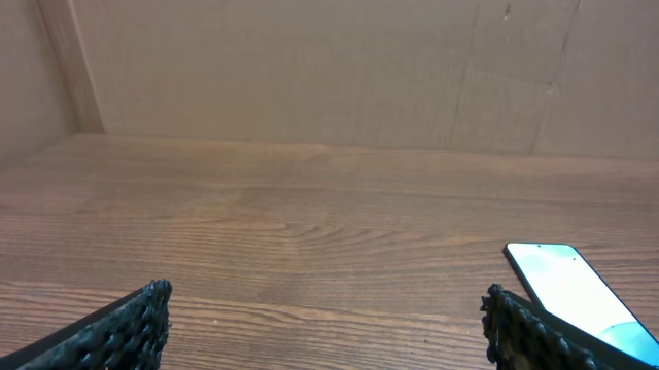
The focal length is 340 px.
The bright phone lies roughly 32.0 centimetres from the fingertips.
